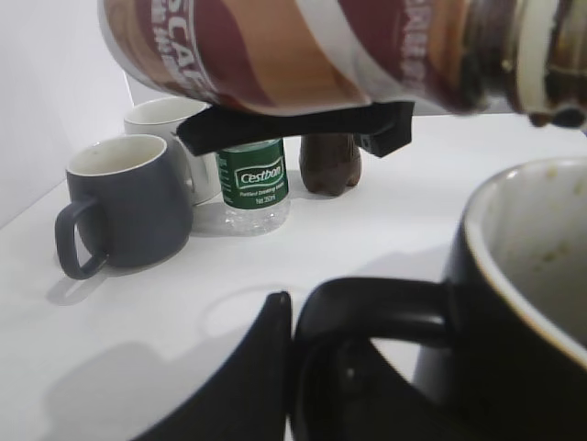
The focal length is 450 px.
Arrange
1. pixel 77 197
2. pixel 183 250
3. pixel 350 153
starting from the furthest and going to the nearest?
pixel 350 153
pixel 183 250
pixel 77 197

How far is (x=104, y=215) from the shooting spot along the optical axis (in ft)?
1.09

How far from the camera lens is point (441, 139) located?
53.3 centimetres

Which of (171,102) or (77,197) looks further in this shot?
(171,102)

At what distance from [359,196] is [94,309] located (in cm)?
24.7

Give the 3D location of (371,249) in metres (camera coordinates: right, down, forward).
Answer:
(0.062, 0.035, 0.357)

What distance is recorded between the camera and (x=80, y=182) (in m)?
0.33

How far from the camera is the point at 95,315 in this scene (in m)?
0.32

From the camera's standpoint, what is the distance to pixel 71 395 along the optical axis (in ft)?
0.86

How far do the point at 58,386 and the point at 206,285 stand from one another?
11.1 centimetres

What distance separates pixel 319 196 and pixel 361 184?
0.05 m

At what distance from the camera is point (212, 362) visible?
10.76 inches

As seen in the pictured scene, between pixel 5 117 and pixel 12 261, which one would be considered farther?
pixel 5 117

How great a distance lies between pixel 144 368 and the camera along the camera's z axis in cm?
27.4

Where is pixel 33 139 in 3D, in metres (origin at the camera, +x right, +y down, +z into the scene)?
(-0.277, -0.069, 0.484)

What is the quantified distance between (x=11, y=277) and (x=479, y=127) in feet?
1.69

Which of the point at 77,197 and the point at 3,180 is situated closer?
the point at 77,197

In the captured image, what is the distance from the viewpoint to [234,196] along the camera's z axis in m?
0.37

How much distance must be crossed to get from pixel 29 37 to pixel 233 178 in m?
0.30

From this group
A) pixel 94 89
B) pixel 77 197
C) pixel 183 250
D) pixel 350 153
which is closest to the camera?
pixel 77 197

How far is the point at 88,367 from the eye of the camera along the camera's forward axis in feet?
0.91

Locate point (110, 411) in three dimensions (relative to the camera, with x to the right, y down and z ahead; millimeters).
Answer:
(-101, 113, 251)

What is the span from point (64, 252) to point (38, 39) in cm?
29.9
